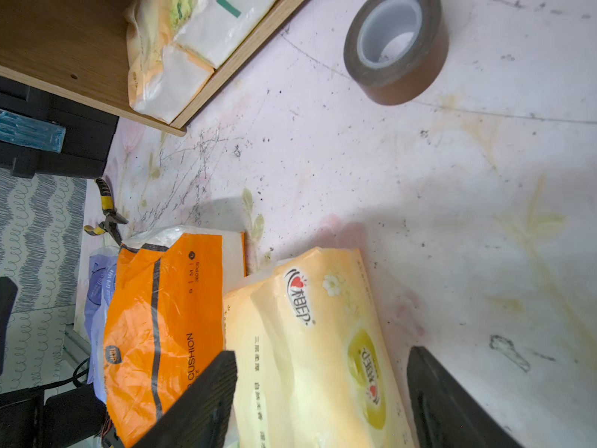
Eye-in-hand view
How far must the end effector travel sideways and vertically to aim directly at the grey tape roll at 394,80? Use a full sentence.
The planar move that aligns the end effector with the grey tape roll at 394,80 is 4.0 centimeters to the right and 9.0 centimeters up.
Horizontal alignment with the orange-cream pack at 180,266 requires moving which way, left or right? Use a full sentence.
In this image, the orange-cream pack at 180,266 sits on the gripper's left.
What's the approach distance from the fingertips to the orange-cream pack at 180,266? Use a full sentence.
Depth-wise, along the approach, the orange-cream pack at 180,266 lies in front of the fingers by 8.5 centimeters.
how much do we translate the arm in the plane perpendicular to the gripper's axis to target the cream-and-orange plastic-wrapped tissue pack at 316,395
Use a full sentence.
Centering the claw on the cream-and-orange plastic-wrapped tissue pack at 316,395 means moving it 0.2 centimeters to the left and 3.2 centimeters down.
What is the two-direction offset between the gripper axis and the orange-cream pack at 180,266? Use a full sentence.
The alignment correction needed for the orange-cream pack at 180,266 in the gripper's own frame is 10.3 centimeters to the left and 2.2 centimeters down.
